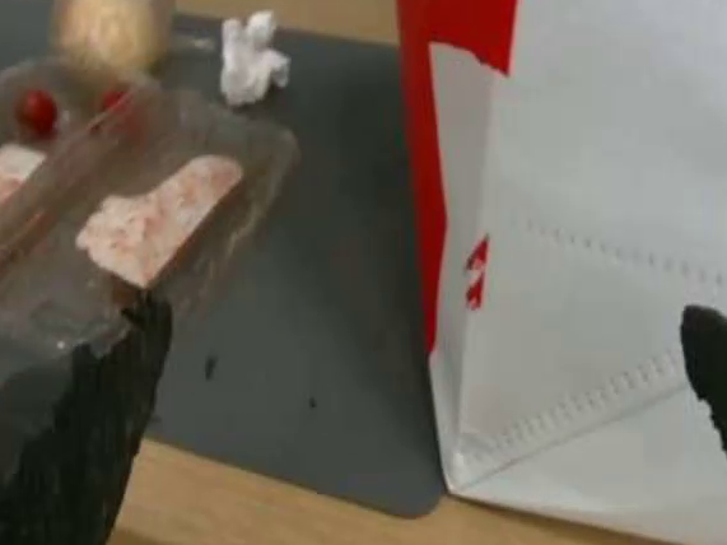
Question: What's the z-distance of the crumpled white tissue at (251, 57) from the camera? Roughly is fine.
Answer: Approximately 0.50 m.

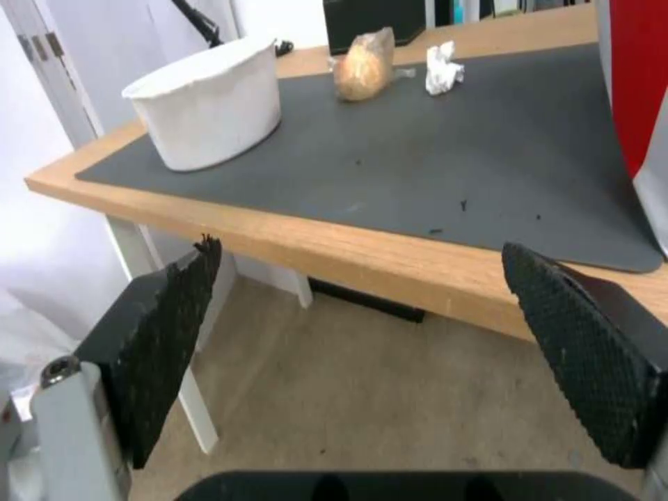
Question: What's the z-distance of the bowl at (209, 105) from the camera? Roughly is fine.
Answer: Approximately 0.43 m.

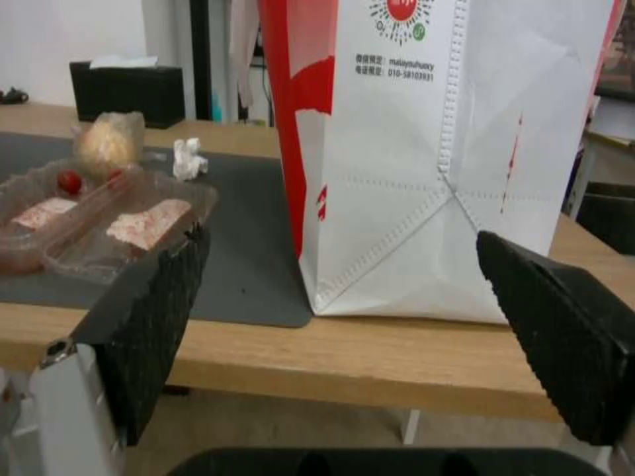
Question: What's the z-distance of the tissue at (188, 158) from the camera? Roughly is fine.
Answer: Approximately 0.51 m.

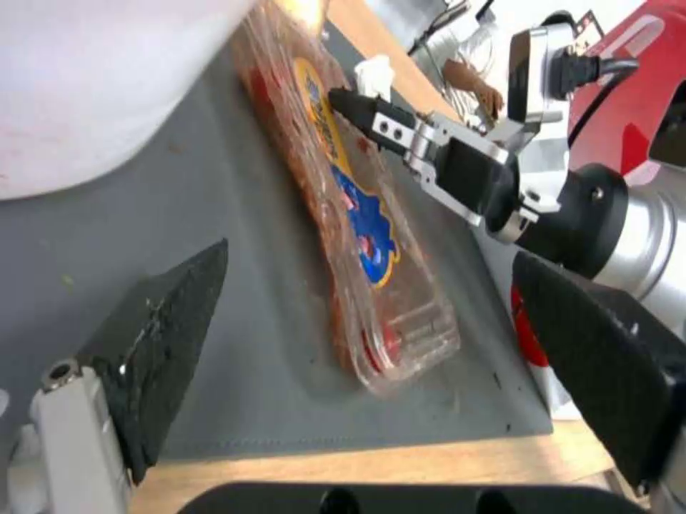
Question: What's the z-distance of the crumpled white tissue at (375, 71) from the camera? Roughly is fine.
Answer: Approximately 0.38 m.

